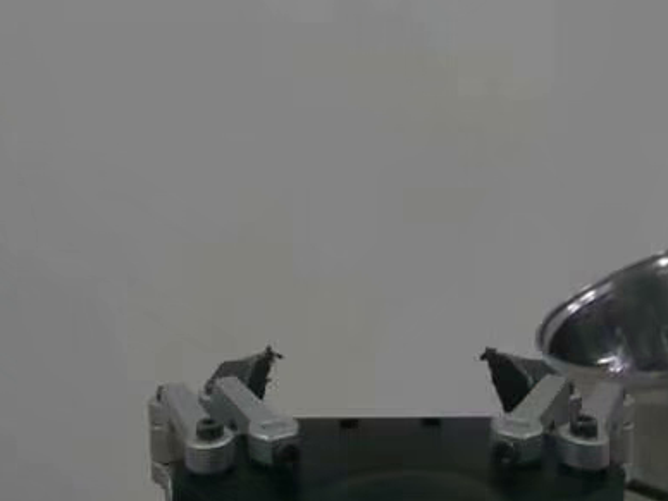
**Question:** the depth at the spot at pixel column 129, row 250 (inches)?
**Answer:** 25 inches

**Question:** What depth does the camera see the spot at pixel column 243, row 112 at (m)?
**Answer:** 0.60 meters

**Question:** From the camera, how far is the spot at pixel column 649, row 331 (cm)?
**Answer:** 45 centimeters

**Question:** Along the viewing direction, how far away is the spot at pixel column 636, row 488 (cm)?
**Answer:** 31 centimeters

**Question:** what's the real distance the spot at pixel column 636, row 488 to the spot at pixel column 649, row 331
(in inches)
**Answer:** 7 inches

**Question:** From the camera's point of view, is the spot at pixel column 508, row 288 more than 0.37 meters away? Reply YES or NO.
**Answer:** YES

